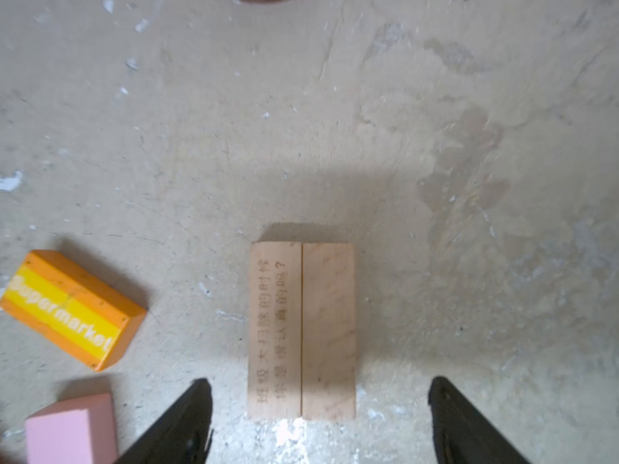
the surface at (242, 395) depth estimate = 14.2 cm
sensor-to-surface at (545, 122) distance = 14.8 cm
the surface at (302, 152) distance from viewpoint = 15.1 cm
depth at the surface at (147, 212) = 15.2 cm
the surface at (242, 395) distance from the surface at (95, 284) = 8.9 cm
